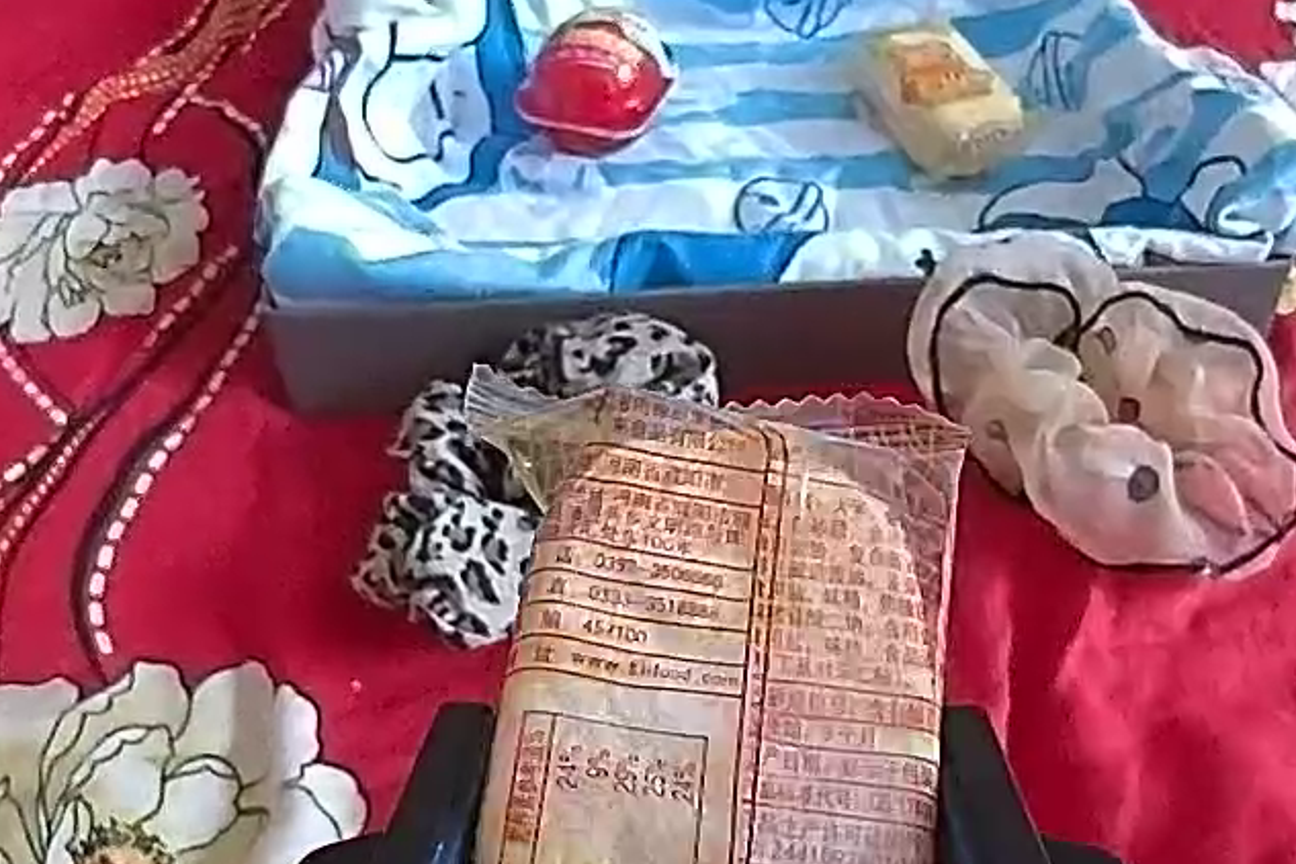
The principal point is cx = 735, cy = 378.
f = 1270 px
where is the small yellow packet relative to the camera? answer as x, y, z in cm, using x forward, y left, z up. [42.2, -7.8, 10.7]
How is the red egg-shaped toy positioned relative to the camera? Give its x, y, z in cm, where the axes are x forward, y left, z up. [40.9, 4.2, 11.2]
